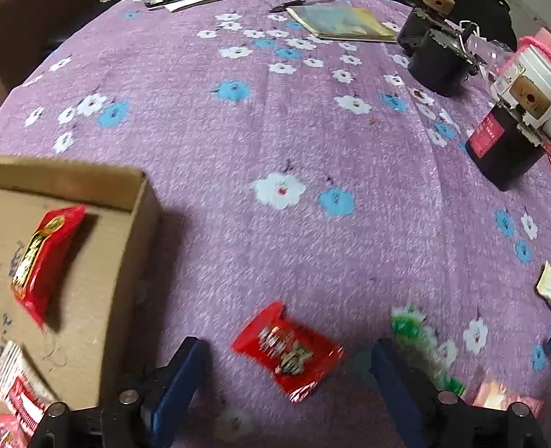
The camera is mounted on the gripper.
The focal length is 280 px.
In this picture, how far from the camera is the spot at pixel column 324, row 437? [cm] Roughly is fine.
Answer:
Approx. 10cm
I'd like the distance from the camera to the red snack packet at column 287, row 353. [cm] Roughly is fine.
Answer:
Approx. 11cm
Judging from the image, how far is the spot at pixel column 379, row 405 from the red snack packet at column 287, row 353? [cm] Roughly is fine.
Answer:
Approx. 6cm
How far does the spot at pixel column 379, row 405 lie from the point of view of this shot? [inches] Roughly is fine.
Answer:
Approx. 4in
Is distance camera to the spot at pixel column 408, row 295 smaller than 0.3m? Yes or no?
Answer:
Yes
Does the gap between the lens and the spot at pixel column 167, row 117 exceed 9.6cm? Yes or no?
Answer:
Yes
